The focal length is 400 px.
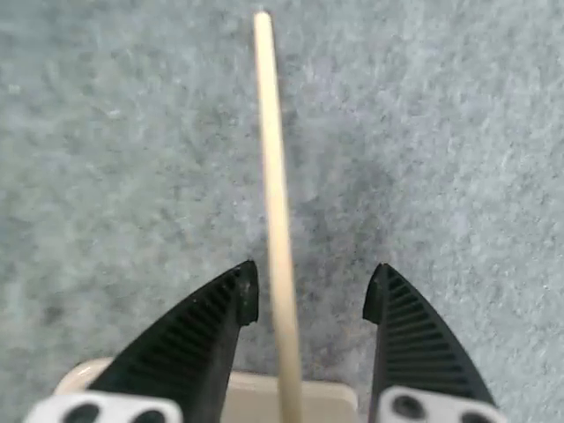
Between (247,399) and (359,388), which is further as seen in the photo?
(359,388)

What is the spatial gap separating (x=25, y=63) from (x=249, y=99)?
0.227 ft

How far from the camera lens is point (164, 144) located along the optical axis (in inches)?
5.47

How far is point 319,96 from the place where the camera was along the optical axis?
6.01 inches

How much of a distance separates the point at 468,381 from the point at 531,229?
0.554ft

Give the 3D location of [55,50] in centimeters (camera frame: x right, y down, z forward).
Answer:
(-7.1, -4.9, 12.0)

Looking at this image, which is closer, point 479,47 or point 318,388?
point 479,47

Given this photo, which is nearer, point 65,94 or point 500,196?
point 65,94

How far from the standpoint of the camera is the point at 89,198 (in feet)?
0.447

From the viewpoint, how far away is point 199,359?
9.1cm

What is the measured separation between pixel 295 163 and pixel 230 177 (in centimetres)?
2.7

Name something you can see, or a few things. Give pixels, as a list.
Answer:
- single chopstick [274,176]

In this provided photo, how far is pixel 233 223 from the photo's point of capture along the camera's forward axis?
0.515ft

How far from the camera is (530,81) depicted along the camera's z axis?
0.610 ft

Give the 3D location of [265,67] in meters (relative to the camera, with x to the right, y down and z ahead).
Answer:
(-0.009, -0.051, 0.140)

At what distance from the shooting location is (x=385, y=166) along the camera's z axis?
0.568 ft

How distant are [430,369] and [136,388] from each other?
6.2cm

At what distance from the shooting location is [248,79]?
142 mm
